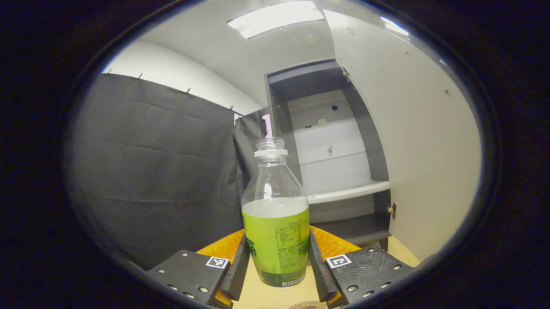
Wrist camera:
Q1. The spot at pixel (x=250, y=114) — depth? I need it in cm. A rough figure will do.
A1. The depth is 157 cm.

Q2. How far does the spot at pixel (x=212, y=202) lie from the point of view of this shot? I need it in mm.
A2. I'd say 980 mm.

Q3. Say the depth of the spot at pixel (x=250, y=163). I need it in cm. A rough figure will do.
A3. Roughly 130 cm.

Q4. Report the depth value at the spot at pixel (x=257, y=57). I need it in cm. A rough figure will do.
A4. Maybe 162 cm.

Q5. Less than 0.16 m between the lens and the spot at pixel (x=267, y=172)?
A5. Yep.

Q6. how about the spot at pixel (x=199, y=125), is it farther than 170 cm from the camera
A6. Nope.

